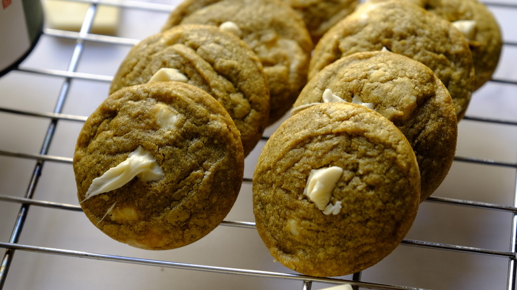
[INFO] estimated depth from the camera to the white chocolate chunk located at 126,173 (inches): 12.4
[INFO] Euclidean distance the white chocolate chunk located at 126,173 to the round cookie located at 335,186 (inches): 3.2
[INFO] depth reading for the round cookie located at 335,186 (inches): 11.8
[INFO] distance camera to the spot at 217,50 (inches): 13.7
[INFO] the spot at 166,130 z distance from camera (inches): 12.5
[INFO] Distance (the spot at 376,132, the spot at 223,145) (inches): 2.4
